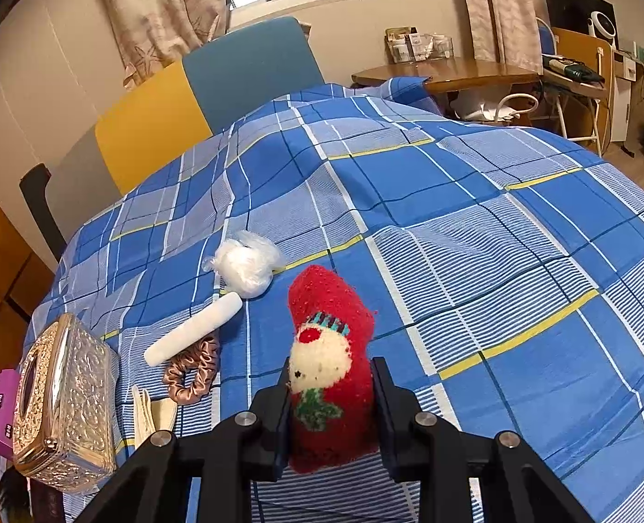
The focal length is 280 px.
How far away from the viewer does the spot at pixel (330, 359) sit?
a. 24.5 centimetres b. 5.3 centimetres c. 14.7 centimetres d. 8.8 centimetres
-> d. 8.8 centimetres
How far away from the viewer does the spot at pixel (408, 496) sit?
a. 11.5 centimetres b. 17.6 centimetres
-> a. 11.5 centimetres
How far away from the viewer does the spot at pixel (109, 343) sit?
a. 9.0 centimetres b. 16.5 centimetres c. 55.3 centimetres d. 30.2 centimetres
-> d. 30.2 centimetres
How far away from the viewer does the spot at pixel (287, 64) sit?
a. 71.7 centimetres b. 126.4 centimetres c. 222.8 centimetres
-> a. 71.7 centimetres
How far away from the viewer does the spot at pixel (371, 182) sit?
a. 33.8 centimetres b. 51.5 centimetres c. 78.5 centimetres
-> a. 33.8 centimetres
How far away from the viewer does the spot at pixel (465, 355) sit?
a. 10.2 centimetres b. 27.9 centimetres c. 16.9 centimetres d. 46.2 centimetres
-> c. 16.9 centimetres
